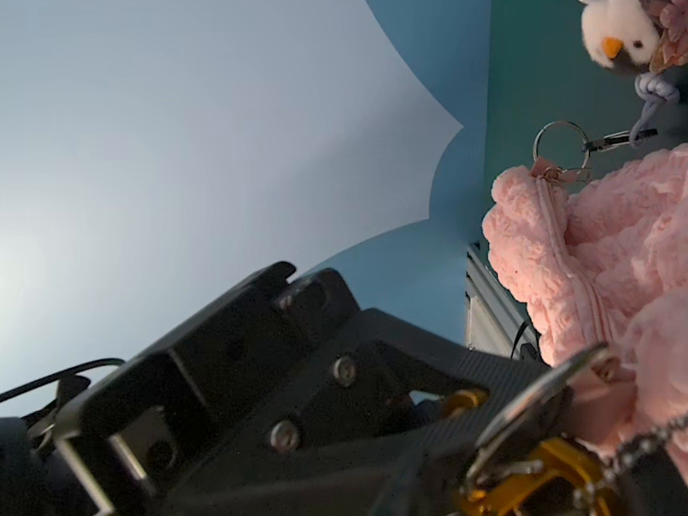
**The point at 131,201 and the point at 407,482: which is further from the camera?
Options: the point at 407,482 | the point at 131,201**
the point at 131,201

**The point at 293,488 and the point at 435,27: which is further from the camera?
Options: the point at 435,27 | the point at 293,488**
the point at 435,27

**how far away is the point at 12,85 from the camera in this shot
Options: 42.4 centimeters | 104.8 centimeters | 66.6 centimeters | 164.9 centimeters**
66.6 centimeters

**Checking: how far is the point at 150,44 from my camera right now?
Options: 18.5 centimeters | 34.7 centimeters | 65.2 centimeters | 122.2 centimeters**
65.2 centimeters

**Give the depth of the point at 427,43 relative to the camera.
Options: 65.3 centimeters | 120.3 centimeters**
65.3 centimeters

